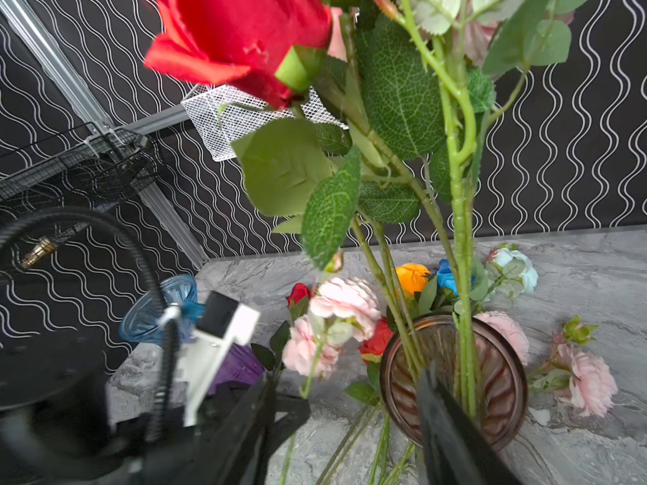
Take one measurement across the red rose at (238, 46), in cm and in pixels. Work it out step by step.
True size ≈ 5.4 cm
Edge pixels: (151, 46), (327, 46)
Apparent size = 327 - 151 = 176 px
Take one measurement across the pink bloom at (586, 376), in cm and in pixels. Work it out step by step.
True size ≈ 7.5 cm
Edge pixels: (585, 416), (587, 353)
Apparent size = √((587 - 585)² + (416 - 353)²) = 63 px
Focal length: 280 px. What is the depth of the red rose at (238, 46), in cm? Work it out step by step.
Distance from the camera = focal length × true size / apparent size = 280 × 5.4 / 176 = 8.6 cm
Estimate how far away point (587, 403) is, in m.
0.30
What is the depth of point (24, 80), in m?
0.58
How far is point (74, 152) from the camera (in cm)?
63.0
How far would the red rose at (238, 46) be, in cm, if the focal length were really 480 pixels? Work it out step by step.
Distance from the camera = focal length × true size / apparent size = 480 × 5.4 / 176 = 14.7 cm
